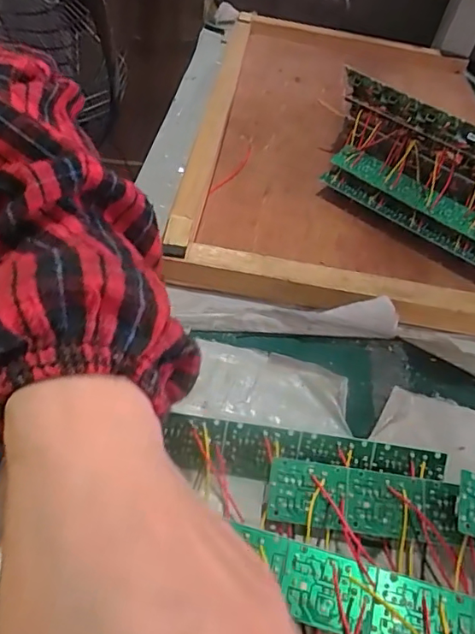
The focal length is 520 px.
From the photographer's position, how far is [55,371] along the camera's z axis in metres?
0.158

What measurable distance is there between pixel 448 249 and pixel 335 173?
0.343 feet

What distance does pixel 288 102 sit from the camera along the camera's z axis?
522mm

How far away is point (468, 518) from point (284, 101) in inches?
17.02

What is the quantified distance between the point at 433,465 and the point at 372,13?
2.084 ft

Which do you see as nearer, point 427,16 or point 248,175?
point 248,175

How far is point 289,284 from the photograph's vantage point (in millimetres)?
317

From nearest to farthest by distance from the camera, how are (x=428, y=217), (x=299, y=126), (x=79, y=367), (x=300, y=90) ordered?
(x=79, y=367)
(x=428, y=217)
(x=299, y=126)
(x=300, y=90)

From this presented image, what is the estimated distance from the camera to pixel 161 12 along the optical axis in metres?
1.153

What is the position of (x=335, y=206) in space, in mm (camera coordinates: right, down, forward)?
(76, -87, 401)

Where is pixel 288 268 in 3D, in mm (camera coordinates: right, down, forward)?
(32, -31, 322)

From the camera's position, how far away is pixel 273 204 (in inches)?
15.46

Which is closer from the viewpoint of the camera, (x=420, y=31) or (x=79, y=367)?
(x=79, y=367)

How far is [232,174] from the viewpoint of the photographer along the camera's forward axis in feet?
1.367

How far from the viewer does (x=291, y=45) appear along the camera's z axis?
622 millimetres

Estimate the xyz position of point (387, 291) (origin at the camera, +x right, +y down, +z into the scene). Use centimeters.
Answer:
(9.1, -1.6, 31.6)

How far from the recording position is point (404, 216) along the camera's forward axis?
14.86 inches

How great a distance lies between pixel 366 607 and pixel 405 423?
0.099 m

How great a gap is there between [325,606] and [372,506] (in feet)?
0.159

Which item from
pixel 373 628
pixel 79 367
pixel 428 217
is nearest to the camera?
pixel 79 367

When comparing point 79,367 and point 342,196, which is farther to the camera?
point 342,196

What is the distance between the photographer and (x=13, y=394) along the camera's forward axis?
0.514ft

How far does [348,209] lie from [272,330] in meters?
0.142
